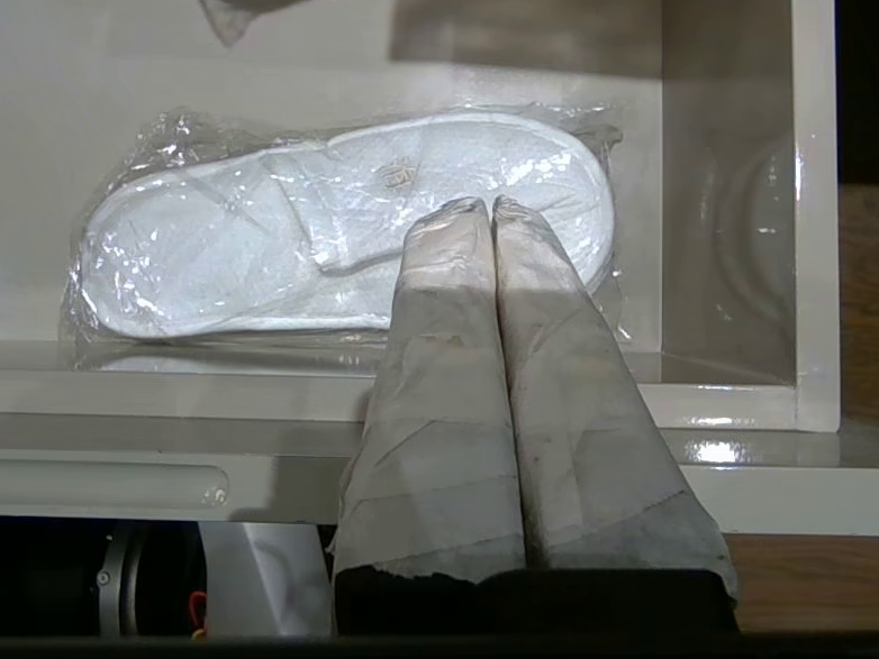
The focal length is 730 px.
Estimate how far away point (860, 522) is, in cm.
16.7
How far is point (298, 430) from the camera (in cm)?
20.2
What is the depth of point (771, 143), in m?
0.244
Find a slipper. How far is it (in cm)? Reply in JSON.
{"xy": [245, 243], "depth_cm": 33.9}
